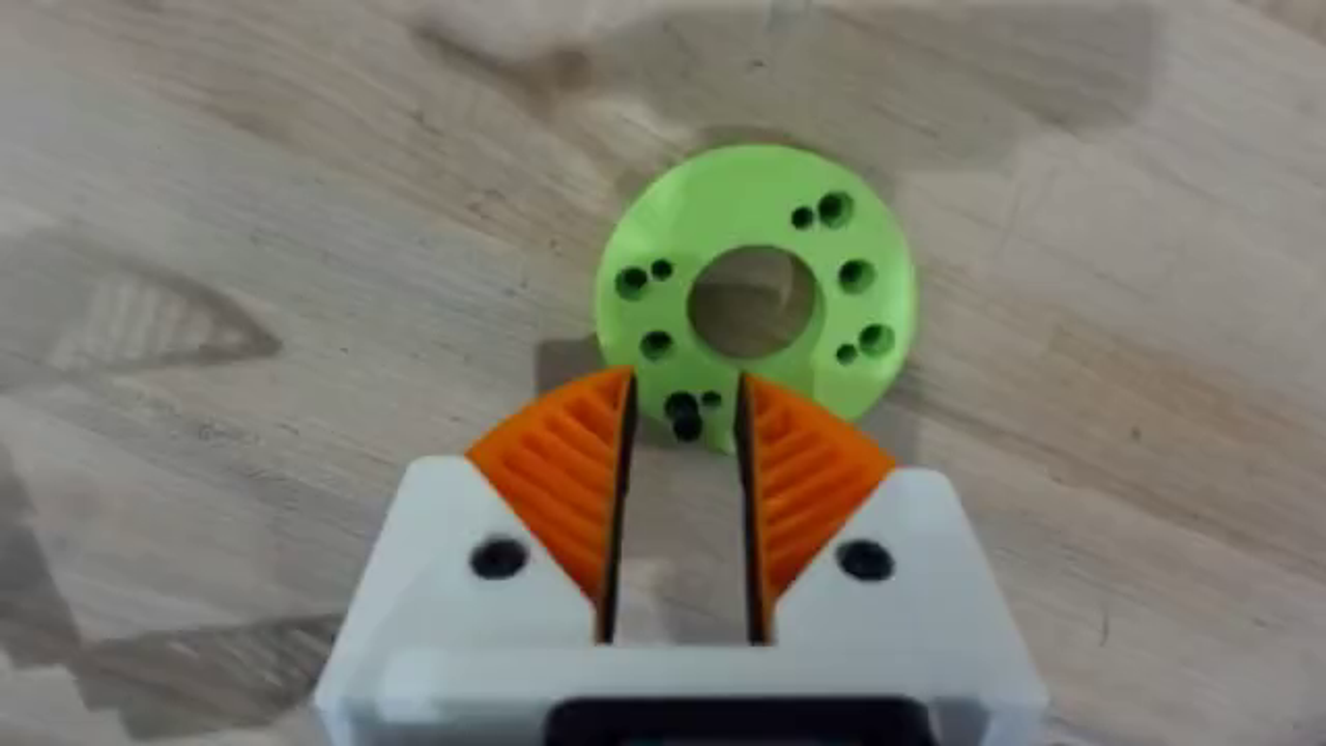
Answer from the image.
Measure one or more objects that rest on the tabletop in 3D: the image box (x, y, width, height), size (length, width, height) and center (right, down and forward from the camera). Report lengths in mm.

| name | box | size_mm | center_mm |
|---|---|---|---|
| green plastic ring | [595, 145, 321, 307] | [88, 74, 52] | [28, -23, 209] |

